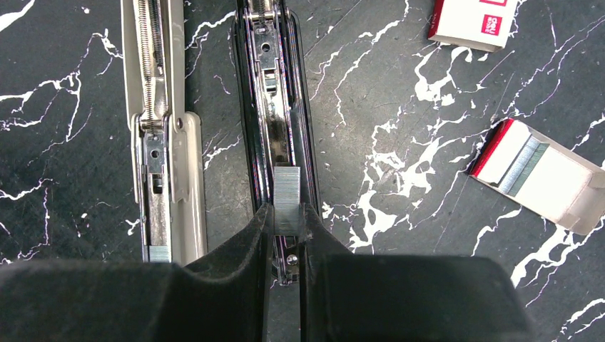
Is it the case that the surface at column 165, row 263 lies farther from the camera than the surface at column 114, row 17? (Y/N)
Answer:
N
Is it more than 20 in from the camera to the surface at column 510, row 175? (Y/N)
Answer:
N
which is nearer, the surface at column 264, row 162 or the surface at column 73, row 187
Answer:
surface at column 264, row 162
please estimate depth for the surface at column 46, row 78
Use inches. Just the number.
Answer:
6.9
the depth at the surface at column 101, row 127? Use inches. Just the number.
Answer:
7.1
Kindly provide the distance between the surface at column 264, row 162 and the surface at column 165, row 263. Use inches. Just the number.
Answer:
4.9
